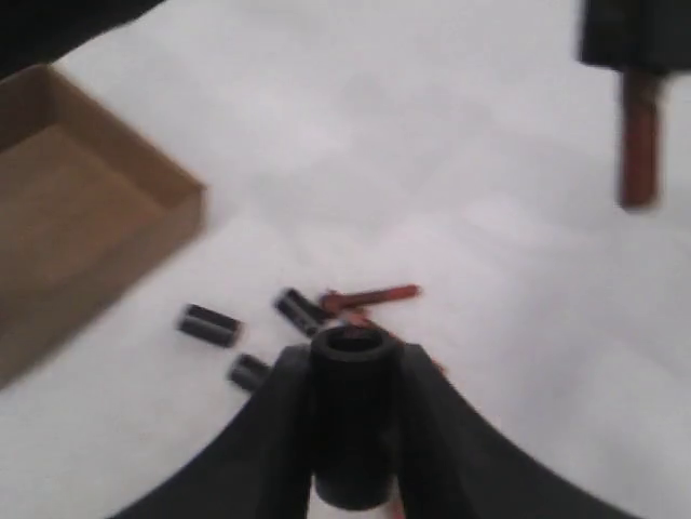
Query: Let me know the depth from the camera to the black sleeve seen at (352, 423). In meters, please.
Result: Approx. 0.102 meters
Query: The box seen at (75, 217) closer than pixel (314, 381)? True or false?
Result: False
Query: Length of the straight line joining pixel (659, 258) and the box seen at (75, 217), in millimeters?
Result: Approx. 448 millimeters
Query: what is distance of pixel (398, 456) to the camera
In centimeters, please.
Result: Approx. 10.7 centimeters
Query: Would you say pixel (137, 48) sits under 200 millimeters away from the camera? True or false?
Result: False
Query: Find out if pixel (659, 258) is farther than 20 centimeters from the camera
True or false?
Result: True
